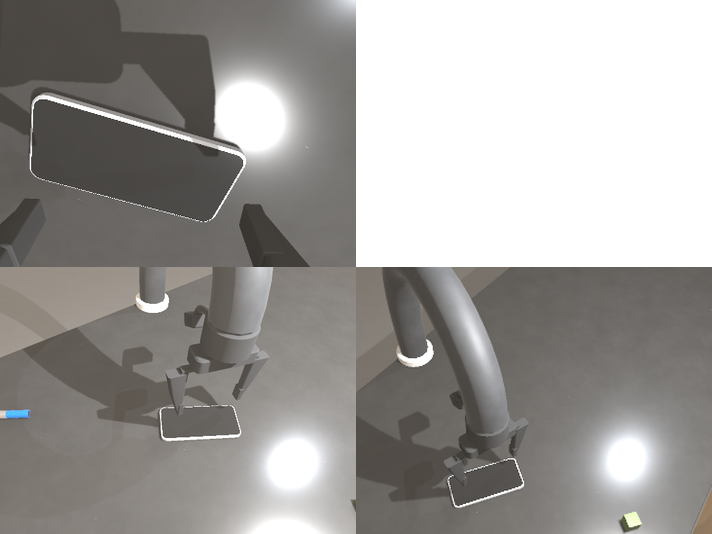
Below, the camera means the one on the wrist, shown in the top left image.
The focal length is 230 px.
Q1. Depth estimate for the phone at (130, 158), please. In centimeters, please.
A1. About 16.1 cm.

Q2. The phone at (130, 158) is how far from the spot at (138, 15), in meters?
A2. Around 0.091 m, point to point.

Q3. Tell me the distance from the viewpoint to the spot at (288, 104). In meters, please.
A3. 0.152 m or so.

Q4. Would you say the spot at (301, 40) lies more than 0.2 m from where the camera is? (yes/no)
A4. no

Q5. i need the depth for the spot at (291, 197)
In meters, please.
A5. Close to 0.190 m.

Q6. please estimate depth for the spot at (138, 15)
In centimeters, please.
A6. That's 12.5 cm.

